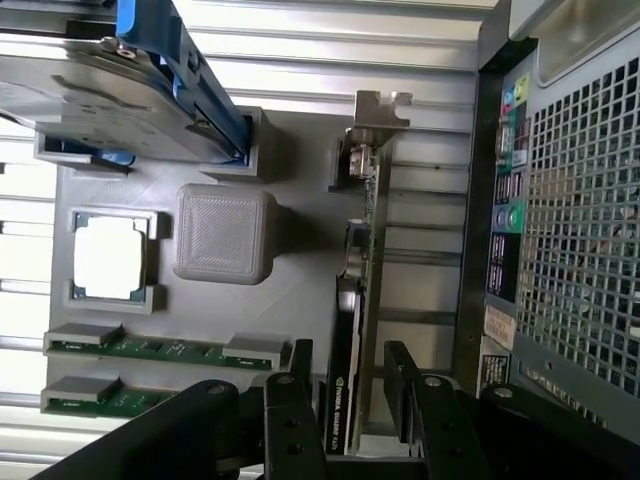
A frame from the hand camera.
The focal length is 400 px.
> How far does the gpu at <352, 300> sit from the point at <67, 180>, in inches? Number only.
8.3
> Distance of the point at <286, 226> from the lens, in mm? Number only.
256
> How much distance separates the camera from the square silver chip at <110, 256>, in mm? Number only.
246
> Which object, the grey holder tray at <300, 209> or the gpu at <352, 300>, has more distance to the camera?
grey holder tray
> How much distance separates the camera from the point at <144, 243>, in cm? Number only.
24.9
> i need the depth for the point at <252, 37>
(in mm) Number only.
262
